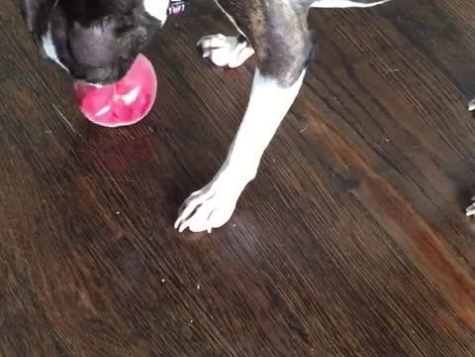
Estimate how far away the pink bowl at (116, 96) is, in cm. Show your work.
Endpoints: (81, 112), (157, 79)
True size ≈ 11.8 cm
Size in pixels = √((157 − 81)² + (112 − 79)²) = 83 px
Focal length ≈ 960 px
Distance from the camera = focal length × true size / size in pixels = 960 × 11.8 / 83 = 136.5 cm
